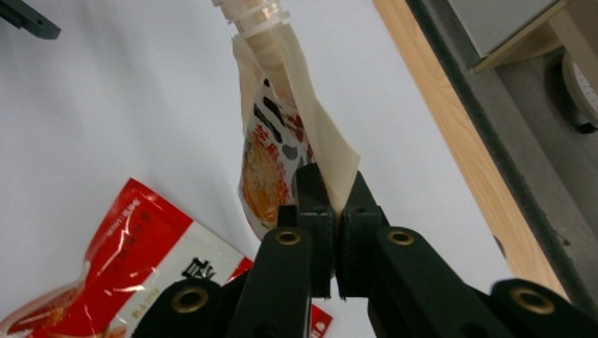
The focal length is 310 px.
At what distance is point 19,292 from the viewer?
9.35 inches

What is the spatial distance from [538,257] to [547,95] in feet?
4.828

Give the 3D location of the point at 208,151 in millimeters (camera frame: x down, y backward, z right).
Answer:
(-18, -316, -93)

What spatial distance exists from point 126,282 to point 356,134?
27.8cm

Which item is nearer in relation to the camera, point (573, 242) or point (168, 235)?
point (168, 235)

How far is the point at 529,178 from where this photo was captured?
4.193ft

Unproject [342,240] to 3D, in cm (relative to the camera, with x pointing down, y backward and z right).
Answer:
(1.9, -8.0, 1.1)

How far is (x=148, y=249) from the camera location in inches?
10.07

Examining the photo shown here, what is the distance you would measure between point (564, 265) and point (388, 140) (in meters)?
1.287

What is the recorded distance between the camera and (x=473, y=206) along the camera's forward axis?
1.267ft

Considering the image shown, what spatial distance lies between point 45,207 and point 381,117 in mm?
362

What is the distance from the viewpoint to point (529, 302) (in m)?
0.054

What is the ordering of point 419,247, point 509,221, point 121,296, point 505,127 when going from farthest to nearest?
point 505,127
point 509,221
point 121,296
point 419,247

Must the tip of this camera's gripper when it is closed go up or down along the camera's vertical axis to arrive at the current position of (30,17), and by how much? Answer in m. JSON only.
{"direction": "up", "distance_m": 0.113}

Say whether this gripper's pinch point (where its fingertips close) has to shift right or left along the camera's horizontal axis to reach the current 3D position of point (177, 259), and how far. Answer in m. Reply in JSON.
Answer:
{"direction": "left", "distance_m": 0.115}

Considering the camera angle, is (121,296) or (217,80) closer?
(121,296)

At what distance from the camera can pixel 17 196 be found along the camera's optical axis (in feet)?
0.844

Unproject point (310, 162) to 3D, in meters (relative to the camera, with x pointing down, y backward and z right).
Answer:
(-0.002, -0.104, 0.004)

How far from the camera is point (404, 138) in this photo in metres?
0.390

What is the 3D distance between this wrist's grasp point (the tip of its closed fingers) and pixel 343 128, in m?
0.268

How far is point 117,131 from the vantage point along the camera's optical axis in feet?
0.974

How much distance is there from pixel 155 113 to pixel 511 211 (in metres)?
0.474

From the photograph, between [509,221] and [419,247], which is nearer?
[419,247]

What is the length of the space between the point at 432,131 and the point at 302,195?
0.371 metres

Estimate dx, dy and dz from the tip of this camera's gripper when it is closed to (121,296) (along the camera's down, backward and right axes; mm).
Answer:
(95, -128, -148)

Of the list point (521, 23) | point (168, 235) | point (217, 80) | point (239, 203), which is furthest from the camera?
point (521, 23)

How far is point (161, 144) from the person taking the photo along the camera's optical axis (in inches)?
12.00
